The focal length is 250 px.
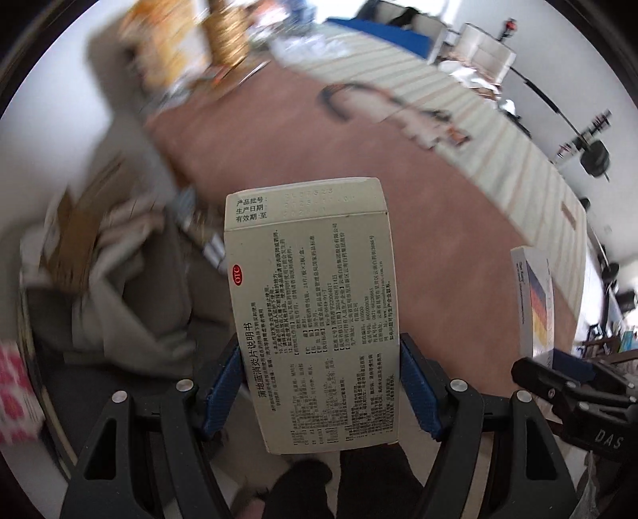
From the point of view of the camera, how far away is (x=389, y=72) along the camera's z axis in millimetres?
425

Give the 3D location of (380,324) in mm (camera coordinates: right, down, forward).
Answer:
(25, 22, 98)

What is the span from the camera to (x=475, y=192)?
0.332 metres

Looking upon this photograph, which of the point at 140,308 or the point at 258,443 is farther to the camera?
the point at 258,443

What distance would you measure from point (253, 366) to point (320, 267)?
0.051m

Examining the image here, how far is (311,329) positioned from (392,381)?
4.4cm

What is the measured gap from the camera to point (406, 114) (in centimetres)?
37.4

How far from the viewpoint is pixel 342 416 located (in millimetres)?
98

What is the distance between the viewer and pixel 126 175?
544 millimetres

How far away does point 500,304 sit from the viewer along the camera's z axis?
28.1 cm

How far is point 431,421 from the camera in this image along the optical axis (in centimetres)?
6.1

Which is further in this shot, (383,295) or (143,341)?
(143,341)

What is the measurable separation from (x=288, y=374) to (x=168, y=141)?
0.427m

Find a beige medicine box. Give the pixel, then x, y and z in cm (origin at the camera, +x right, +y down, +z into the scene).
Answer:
(311,303), at (-0.4, 1.3, 9.7)

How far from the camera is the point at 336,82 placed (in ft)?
1.275

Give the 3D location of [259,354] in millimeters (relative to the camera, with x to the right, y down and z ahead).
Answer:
(-26, 35, 97)

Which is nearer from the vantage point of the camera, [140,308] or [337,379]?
[337,379]

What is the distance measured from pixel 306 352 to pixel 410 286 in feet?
0.701
